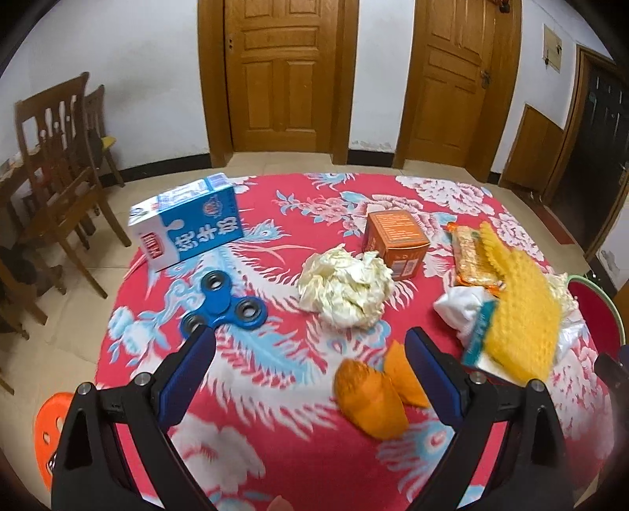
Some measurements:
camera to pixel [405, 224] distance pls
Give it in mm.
Depth: 203mm.
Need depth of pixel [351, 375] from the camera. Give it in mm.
Roughly 136mm.
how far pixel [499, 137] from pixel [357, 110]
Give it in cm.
They're about 127.2cm apart.
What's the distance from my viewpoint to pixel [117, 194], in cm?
It's about 143.8cm away.
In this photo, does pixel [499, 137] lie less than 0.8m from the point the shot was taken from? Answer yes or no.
No
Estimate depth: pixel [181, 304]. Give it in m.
It's about 0.191m away.
